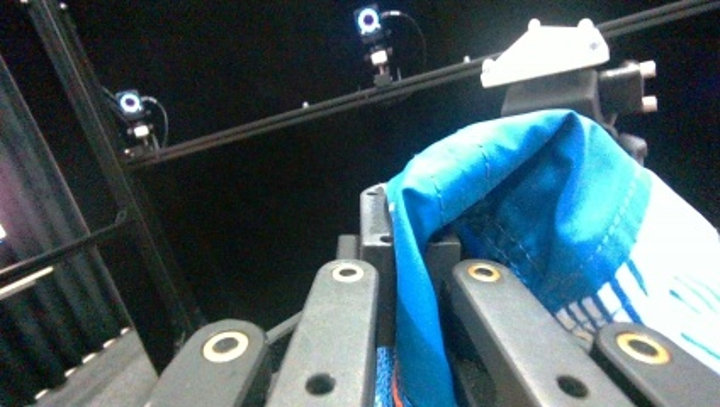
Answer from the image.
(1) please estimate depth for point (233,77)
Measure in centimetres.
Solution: 127.3 cm
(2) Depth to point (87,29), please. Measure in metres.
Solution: 1.349 m
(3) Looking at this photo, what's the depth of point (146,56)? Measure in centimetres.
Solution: 132.8 cm
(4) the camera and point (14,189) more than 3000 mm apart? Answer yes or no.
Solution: no
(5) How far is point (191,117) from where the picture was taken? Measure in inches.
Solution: 53.5 in
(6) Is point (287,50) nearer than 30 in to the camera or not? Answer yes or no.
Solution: no
